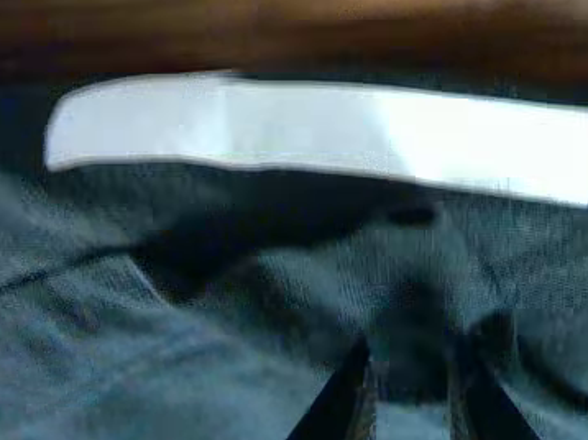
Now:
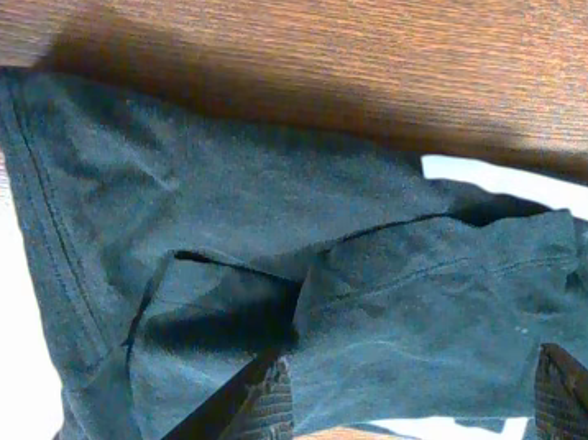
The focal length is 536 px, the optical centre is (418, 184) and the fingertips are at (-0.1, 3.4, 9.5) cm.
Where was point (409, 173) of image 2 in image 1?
[4, 165]
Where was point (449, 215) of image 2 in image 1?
[128, 252]
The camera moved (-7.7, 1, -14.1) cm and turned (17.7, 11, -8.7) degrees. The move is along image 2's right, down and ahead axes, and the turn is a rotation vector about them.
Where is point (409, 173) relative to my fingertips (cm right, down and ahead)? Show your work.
Same point in image 1: (4, 165)
Lens distortion: small
Corrected for the turn = (4, 165) rotated by (-17.7, -11, 8.7) degrees = (-207, 260)
Parallax in x = -207 − 409 = -616 px
Pixels from centre = -207 − 418 = -625 px
Depth = (focal length × move right − pixels from centre × move ahead) / parallax = (536 × (-7.7) − (-625) × (-14.1)) / (-616) = (-4127.2 − 8812.5) / (-616) = -12939.7 / (-616) = 21.0 cm
Right of the camera = (x − centre x) × depth / focal length = (409 − 418) × 21.0 / 536 = -0.4 cm
Down from the camera = (y − centre y) × depth / focal length = (173 − 184) × 21.0 / 536 = -0.4 cm
Offset = (right, down, depth) − fingertips = (-0.4, -0.4, 21.0) − (-0.1, 3.4, 9.5) = (-0.3, -3.8, 11.5) cm
Would closing now pinch that exact spot? no
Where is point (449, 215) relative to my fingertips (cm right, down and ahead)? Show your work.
Same point in image 1: (128, 252)
Lens distortion: small
Corrected for the turn = (128, 252) rotated by (-17.7, -11, 8.7) degrees = (-81, 390)
Parallax in x = -81 − 449 = -530 px
Pixels from centre = -81 − 418 = -499 px
Depth = (focal length × move right − pixels from centre × move ahead) / parallax = (536 × (-7.7) − (-499) × (-14.1)) / (-530) = (-4127.2 − 7035.9) / (-530) = -11163.1 / (-530) = 21.1 cm
Right of the camera = (x − centre x) × depth / focal length = (449 − 418) × 21.1 / 536 = 1.2 cm
Down from the camera = (y − centre y) × depth / focal length = (215 − 184) × 21.1 / 536 = 1.2 cm
Offset = (right, down, depth) − fingertips = (1.2, 1.2, 21.1) − (-0.1, 3.4, 9.5) = (1.3, -2.2, 11.6) cm
Would closing now pinch that exact spot? no
